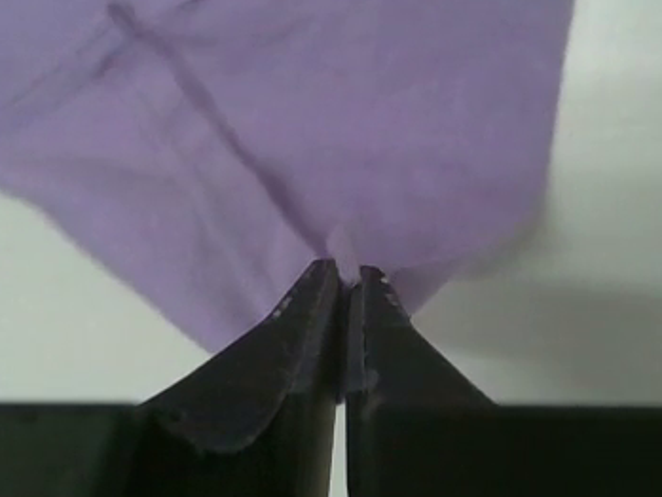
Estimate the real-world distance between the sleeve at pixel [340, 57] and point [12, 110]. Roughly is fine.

12 centimetres

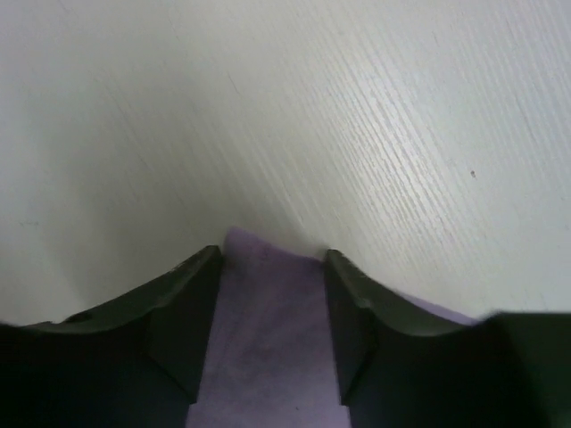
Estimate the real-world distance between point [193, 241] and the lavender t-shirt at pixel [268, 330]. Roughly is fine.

5 centimetres

